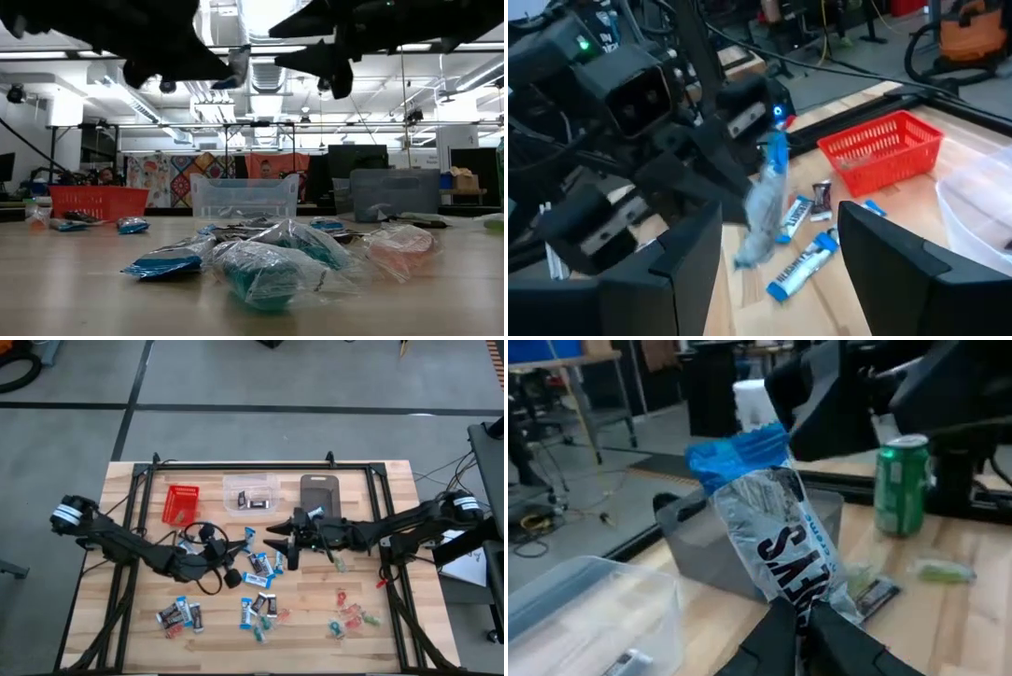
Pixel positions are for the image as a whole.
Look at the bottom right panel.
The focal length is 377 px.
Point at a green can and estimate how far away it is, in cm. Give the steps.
Location: (901, 484)
Endpoints: (874, 483), (928, 486)
Span in pixels = √((928 − 874)² + (486 − 483)²) = 54 px
True span ≈ 6.6 cm
Distance from the camera = focal length × true span ÷ span in pixels = 377 × 6.6 ÷ 54 = 46.1 cm
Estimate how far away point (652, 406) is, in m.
4.84
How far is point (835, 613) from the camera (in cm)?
9.6
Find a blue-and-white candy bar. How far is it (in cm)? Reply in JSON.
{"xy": [770, 524], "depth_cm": 10.2}
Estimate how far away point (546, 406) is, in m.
3.98
